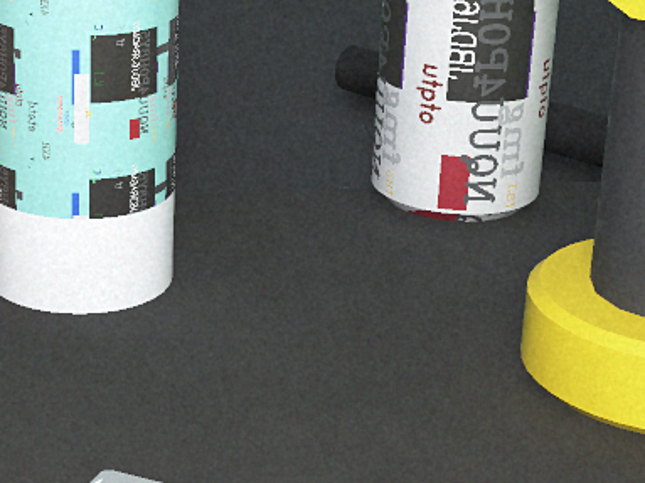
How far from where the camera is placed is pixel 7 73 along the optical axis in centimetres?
66.9

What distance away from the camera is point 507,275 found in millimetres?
756

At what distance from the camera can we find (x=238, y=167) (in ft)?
2.833

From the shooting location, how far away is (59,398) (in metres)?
0.635

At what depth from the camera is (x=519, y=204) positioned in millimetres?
810

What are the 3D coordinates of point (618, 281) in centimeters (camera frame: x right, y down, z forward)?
(10.5, 1.4, 64.4)

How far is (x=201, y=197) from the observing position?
81.9cm

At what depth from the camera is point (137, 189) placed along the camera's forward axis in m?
0.689

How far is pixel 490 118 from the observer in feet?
2.572

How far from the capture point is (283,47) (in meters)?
1.050
